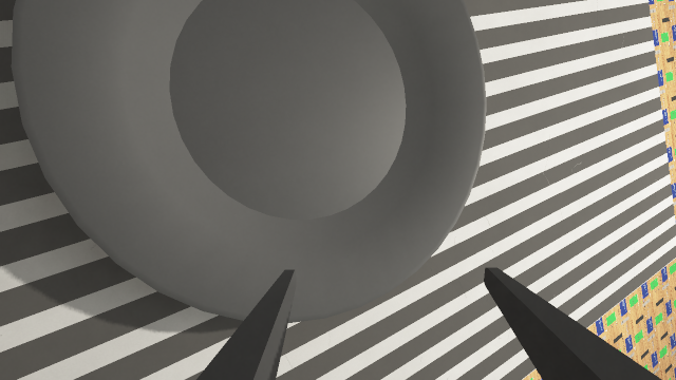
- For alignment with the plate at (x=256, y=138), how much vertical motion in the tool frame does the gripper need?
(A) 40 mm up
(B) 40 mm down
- A
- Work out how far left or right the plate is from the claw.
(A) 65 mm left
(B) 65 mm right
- A
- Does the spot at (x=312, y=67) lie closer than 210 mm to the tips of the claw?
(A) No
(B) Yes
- B
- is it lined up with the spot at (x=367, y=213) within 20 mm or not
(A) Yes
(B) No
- A
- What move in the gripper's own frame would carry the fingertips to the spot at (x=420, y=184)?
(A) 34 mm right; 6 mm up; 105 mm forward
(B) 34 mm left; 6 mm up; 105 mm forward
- A
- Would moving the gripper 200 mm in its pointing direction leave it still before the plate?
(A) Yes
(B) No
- B
